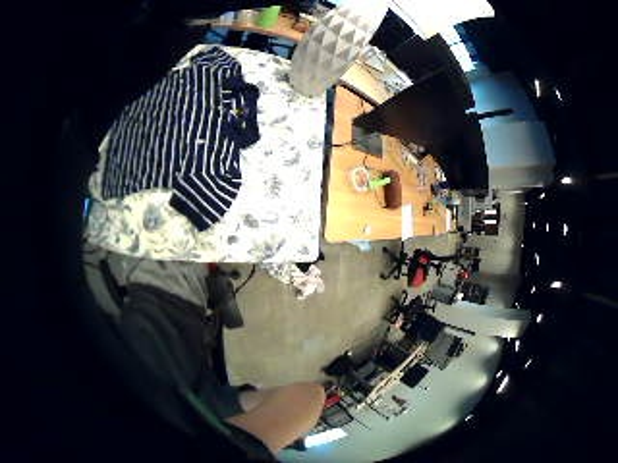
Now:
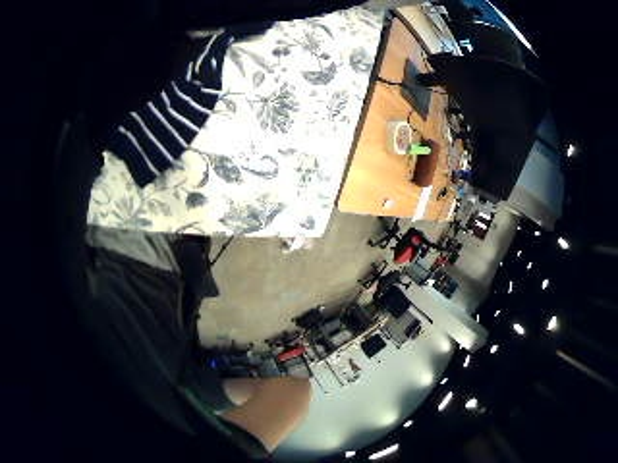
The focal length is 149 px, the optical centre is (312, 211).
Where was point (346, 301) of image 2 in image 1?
[376, 342]
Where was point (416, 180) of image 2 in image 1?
[389, 205]
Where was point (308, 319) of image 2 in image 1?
[336, 365]
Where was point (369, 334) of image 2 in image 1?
[408, 366]
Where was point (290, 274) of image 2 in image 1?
[310, 322]
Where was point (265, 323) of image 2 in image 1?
[293, 375]
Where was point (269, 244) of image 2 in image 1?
[283, 293]
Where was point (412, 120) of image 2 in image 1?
[368, 162]
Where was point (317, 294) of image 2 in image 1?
[342, 338]
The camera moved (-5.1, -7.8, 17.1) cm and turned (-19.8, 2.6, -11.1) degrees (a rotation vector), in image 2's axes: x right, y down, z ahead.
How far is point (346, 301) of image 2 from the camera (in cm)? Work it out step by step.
Match in image 1: (376, 342)
Lens distortion: too large to triangulate
Estimated depth ≈ 339.5 cm
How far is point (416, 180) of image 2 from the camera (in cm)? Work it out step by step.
Match in image 1: (389, 205)
Lens distortion: too large to triangulate
Estimated depth ≈ 55.0 cm
